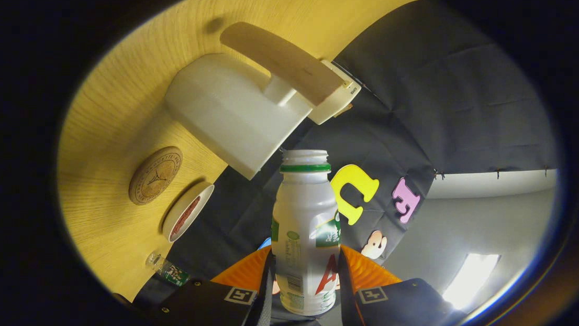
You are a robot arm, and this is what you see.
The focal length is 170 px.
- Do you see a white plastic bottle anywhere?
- yes
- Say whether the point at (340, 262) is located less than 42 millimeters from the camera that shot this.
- no
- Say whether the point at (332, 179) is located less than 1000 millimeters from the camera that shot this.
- yes
